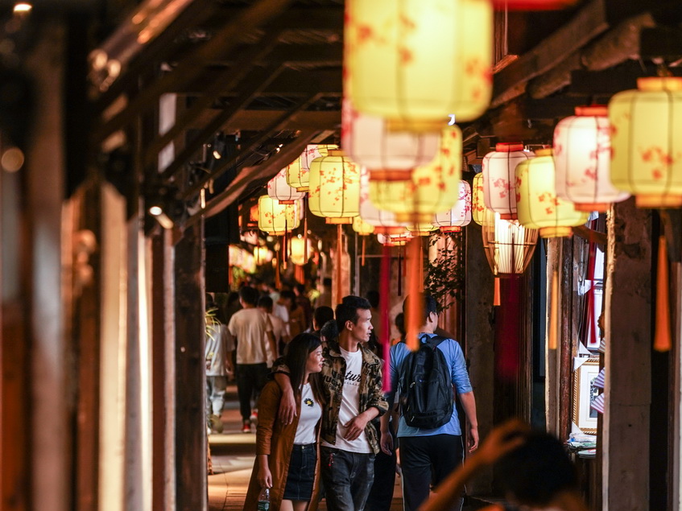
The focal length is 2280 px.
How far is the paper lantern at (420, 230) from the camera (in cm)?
2087.5
